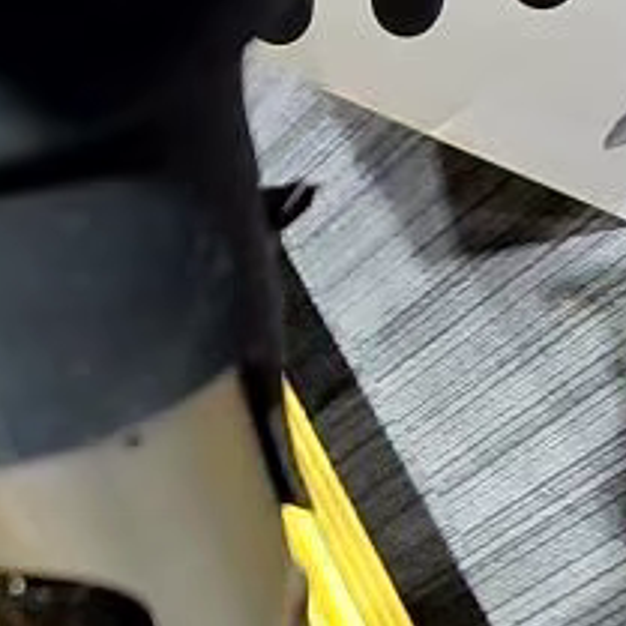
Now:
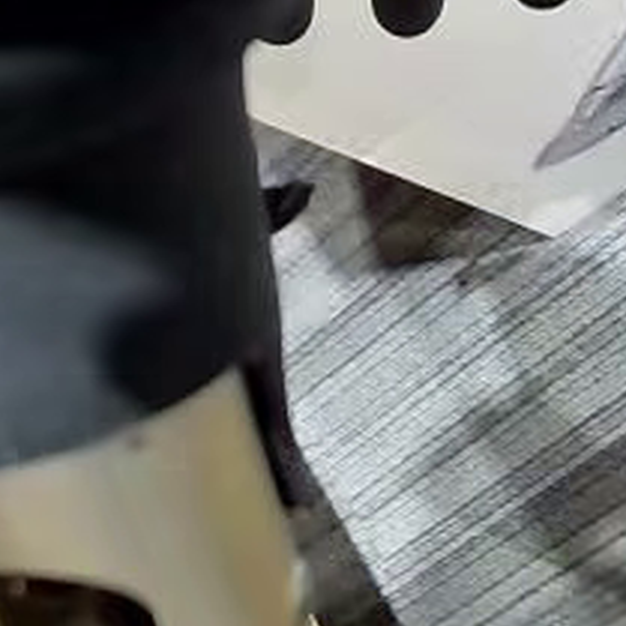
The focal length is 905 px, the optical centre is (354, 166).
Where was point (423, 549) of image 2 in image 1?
[500, 526]
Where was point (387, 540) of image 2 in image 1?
[465, 516]
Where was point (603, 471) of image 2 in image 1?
out of view
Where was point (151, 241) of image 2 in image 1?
on the gripper
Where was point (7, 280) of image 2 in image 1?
on the gripper
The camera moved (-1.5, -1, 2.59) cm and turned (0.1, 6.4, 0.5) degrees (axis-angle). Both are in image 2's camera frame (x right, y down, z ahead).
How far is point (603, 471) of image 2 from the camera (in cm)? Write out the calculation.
In image 1: out of view, so can't triangulate
Depth by eye ≈ 61.4 cm
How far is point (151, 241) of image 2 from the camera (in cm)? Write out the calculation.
In image 1: it moves with the camera, so can't triangulate
Depth by eye ≈ 7.2 cm
